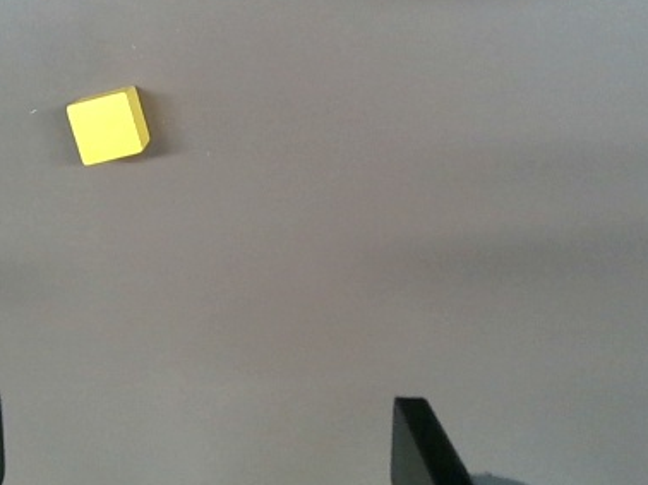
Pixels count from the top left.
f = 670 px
What's the distance between the gripper's fingertips and the block (cm)? A rough figure will do.
~38 cm.
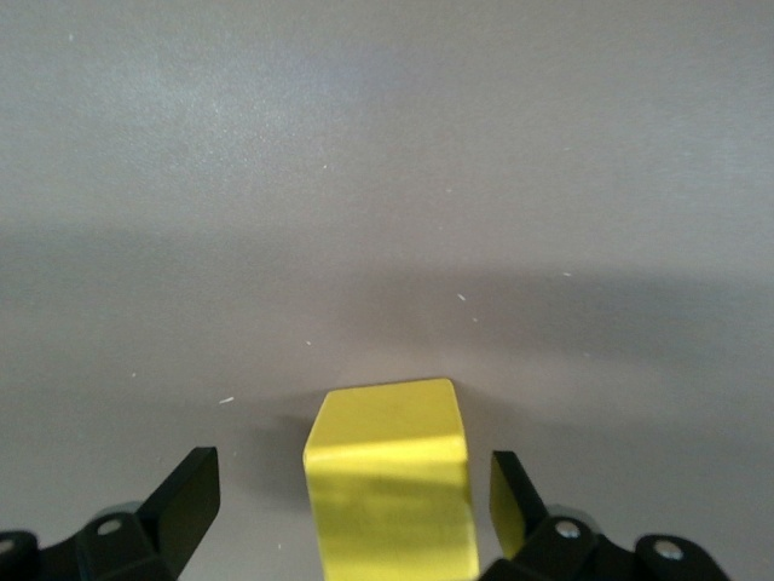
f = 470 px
What's the distance between the gripper's fingertips and the yellow block @ <391, 473> (cm)? A rough figure will do.
~3 cm.
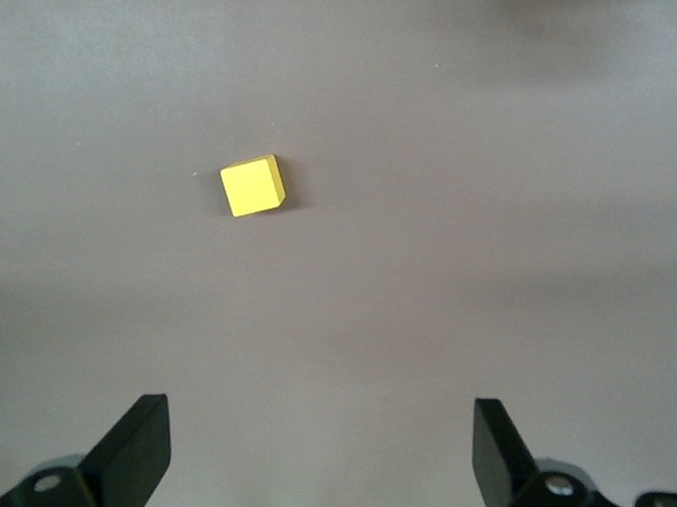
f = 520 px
What's the distance between the gripper's fingertips and the block (cm)? A rough figure will do.
~38 cm.
